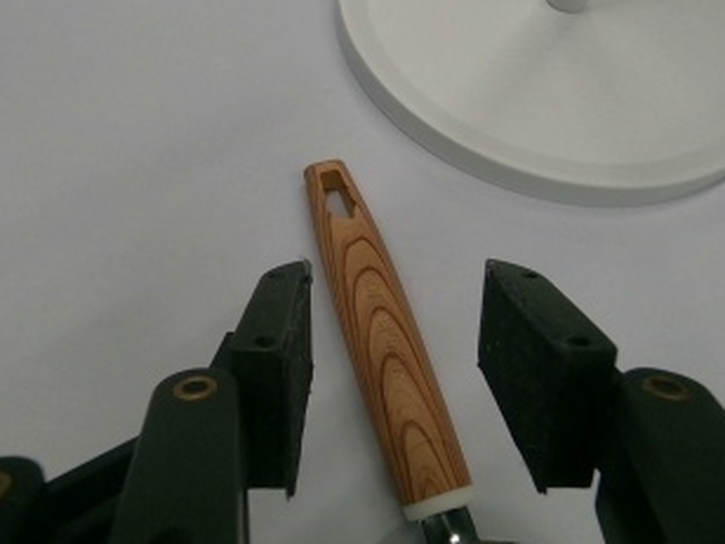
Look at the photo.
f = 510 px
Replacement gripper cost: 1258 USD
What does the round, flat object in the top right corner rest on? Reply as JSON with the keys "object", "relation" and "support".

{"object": "round white base", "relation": "on", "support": "white surface"}

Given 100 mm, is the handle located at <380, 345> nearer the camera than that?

no

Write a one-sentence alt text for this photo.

A utensil with a wood-grain handle lies between two dark gripper jaws, close to a round white base.

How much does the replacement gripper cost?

1258 USD

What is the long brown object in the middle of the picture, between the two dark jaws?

It is the wood-patterned handle of a utensil, with a hole at its far end.

